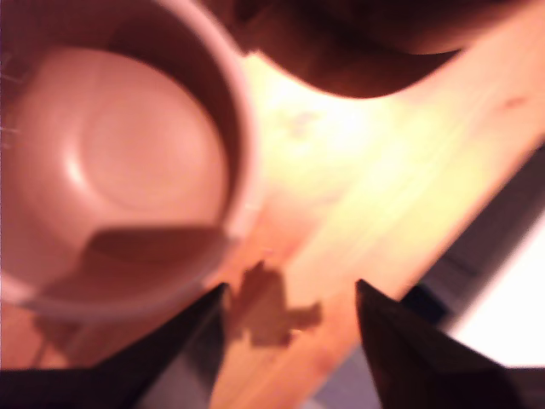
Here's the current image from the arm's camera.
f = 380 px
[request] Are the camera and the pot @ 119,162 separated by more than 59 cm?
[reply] no
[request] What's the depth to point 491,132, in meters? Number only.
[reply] 0.307
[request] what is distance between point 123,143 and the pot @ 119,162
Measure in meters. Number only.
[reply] 0.014
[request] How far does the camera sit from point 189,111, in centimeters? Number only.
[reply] 28.5
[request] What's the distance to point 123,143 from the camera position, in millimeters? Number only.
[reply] 282
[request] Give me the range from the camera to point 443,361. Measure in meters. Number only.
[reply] 0.080
